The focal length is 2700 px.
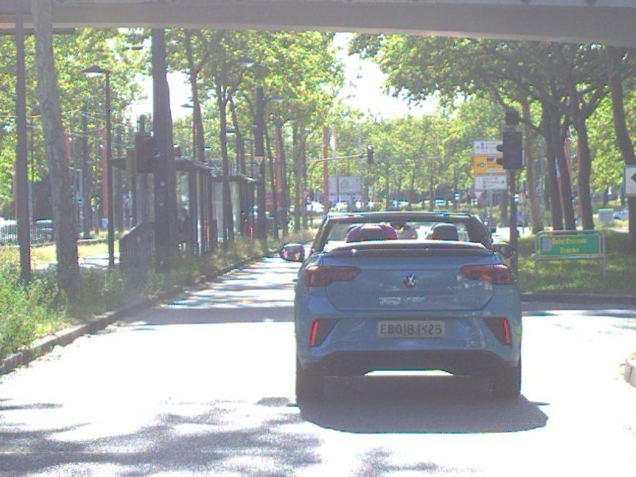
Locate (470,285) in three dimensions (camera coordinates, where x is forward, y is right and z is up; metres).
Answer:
(20.00, 1.13, -0.34)

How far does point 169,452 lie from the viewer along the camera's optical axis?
54.6 feet

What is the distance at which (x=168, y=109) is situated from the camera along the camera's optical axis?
2121 inches

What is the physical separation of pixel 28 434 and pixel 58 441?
68 cm

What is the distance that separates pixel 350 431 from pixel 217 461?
2.24 m

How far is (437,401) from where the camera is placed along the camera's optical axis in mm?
20582

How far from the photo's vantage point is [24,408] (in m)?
20.4

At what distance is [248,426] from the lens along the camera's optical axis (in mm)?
18521

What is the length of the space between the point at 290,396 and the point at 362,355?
57.2 inches

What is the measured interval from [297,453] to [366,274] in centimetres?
367

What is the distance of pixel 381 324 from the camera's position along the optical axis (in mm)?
19950

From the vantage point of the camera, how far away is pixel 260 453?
1654cm

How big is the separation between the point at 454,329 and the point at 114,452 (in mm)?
4177

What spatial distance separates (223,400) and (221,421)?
2235 mm

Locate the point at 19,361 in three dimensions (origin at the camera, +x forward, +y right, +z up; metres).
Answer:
(22.06, -2.44, -1.00)

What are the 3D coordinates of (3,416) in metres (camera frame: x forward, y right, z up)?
(19.52, -2.28, -1.28)

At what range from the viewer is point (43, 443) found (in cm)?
1726

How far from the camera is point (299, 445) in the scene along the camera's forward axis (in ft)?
56.6
